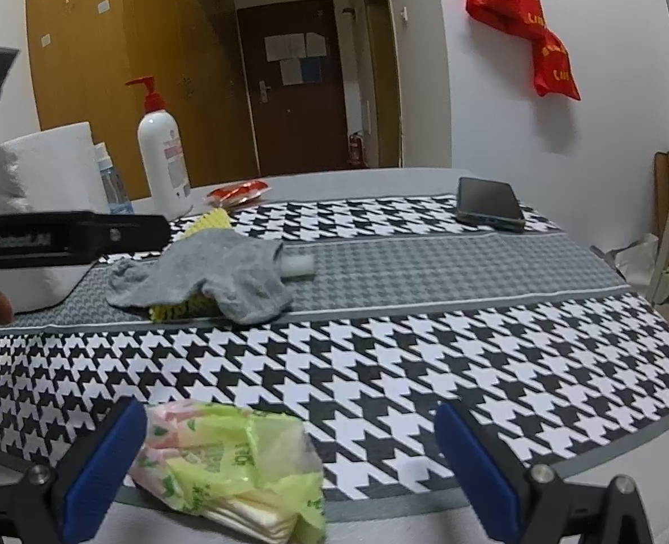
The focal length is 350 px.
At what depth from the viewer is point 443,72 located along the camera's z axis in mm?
1153

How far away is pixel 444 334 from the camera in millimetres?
192

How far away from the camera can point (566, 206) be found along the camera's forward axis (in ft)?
4.399

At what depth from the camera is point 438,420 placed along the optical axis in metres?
0.106

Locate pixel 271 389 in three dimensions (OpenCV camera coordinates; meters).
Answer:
(-0.030, 0.057, 0.162)

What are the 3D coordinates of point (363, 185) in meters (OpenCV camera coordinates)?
(0.042, -0.120, 0.472)

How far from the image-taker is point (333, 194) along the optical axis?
0.440 meters

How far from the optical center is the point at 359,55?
116.60 inches

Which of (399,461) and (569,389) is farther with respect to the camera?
(569,389)

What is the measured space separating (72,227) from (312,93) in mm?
3833

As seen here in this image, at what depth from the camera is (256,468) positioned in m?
0.091

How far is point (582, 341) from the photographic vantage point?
0.573 feet

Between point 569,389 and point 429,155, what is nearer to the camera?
point 569,389

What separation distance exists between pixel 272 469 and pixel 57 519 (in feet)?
0.214

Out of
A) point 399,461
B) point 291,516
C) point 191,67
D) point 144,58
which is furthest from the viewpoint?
point 191,67

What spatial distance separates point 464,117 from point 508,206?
1.030 meters

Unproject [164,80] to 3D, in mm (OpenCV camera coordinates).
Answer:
(-824, -1009, 1430)

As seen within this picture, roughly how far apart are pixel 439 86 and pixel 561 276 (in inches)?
49.76

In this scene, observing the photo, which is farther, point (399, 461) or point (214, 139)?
point (214, 139)

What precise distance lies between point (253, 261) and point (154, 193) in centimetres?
25.2

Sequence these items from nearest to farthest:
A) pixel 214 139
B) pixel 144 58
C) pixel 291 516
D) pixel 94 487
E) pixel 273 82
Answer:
pixel 94 487, pixel 291 516, pixel 144 58, pixel 214 139, pixel 273 82

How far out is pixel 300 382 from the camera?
0.543ft

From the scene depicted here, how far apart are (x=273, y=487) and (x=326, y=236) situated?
0.255 meters
